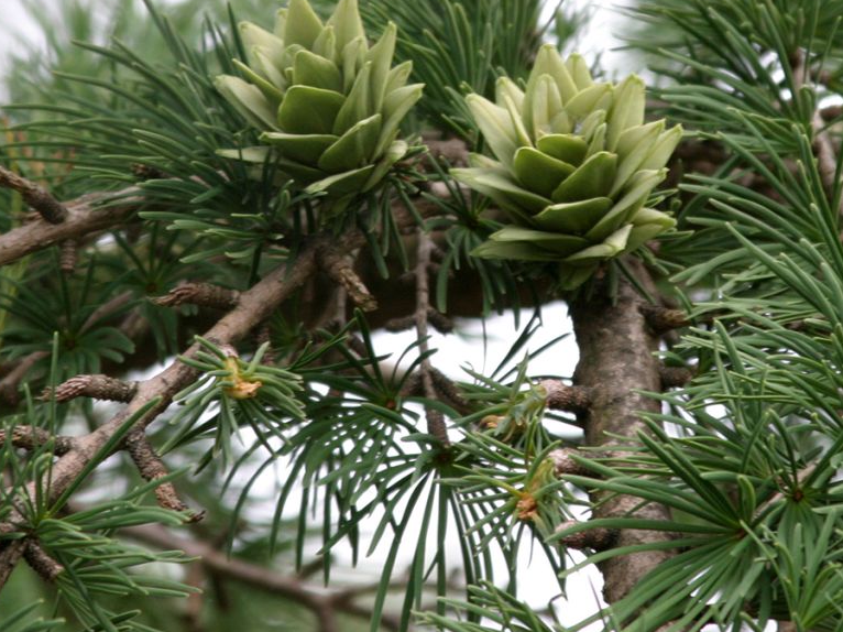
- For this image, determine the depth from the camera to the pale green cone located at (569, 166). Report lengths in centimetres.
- I'd say 50.3 centimetres.
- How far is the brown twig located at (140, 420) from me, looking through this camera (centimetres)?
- About 46.3 centimetres from the camera.
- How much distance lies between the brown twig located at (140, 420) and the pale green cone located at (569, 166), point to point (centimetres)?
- The distance is about 12.2 centimetres.
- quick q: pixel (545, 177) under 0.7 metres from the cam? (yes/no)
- Yes
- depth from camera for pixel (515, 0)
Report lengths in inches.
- About 24.0 inches.
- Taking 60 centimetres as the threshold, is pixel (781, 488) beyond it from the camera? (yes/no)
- No
